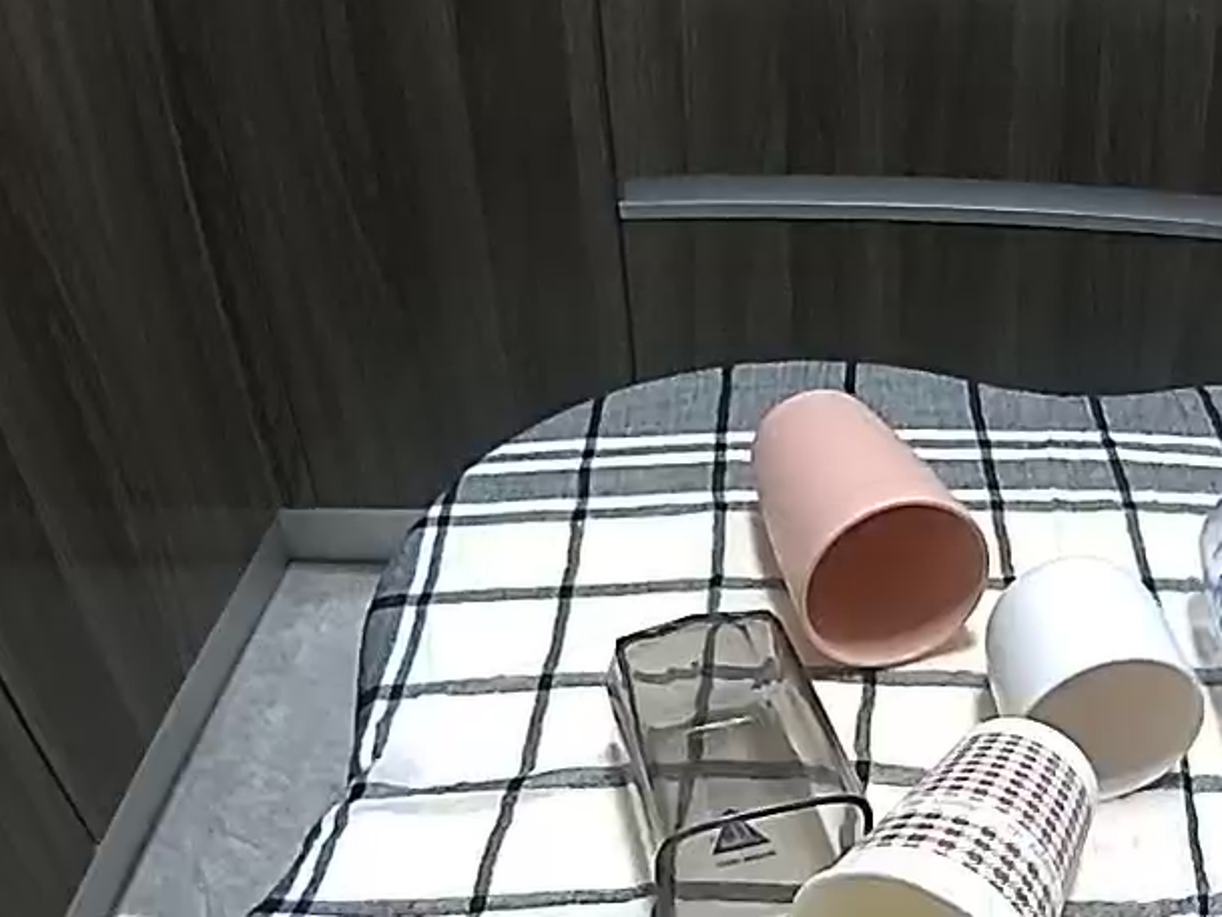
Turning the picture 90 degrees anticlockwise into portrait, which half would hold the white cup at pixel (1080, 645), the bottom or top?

Top.

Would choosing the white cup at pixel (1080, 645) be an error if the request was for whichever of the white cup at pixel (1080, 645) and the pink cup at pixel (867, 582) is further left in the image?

Yes.

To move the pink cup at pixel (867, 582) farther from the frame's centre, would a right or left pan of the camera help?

Left.

